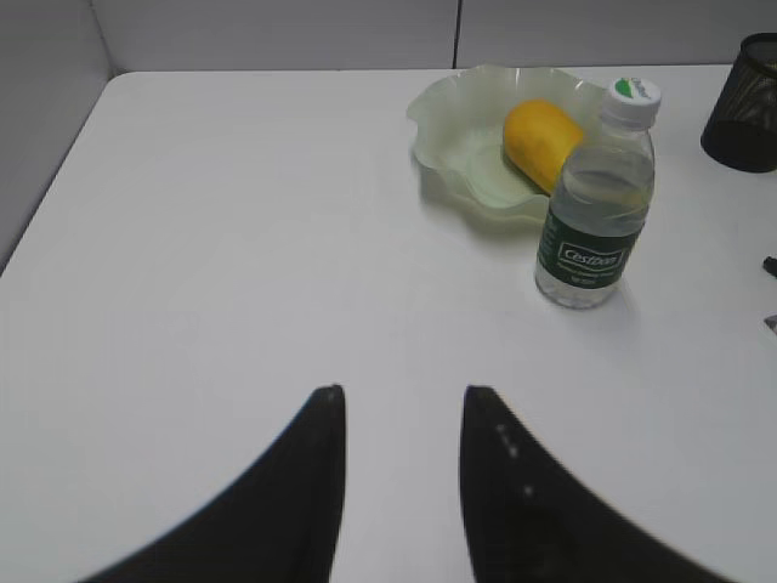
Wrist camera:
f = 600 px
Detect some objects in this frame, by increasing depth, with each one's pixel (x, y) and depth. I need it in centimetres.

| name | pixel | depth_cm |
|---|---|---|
| clear plastic water bottle | [599, 207] | 38.5 |
| orange fruit | [539, 136] | 52.1 |
| black mesh cup | [739, 132] | 55.0 |
| pale green bowl | [459, 118] | 58.4 |

